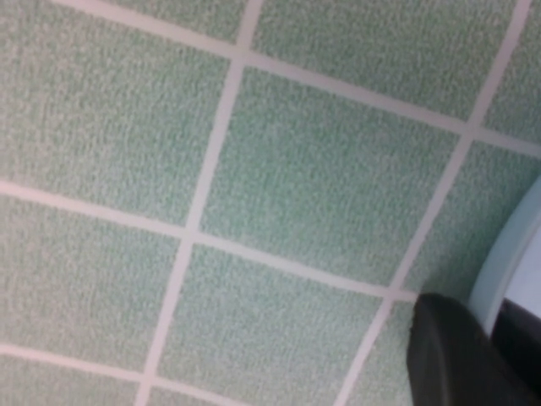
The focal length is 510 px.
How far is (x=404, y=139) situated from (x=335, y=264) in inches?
1.28

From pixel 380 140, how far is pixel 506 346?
0.047 m

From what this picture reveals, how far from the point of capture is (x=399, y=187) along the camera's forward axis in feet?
0.370

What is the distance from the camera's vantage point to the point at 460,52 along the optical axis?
0.337 feet

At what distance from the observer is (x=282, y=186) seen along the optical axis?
114mm

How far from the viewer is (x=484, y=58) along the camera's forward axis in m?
0.103

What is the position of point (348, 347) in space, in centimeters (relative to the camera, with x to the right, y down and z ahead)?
(1.9, 3.5, 12.8)

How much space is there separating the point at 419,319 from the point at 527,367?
1.19 inches

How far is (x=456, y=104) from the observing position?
4.19 inches

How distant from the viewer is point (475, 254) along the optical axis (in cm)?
11.8

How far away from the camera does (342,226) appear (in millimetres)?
117

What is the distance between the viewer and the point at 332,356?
0.129 meters

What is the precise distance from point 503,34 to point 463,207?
0.119 feet

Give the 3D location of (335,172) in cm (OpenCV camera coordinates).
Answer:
(1.4, -0.8, 11.2)

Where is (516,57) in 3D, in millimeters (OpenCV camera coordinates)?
(48, -30, 103)

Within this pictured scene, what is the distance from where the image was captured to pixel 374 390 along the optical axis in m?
0.132

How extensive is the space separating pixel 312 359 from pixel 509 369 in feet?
0.183
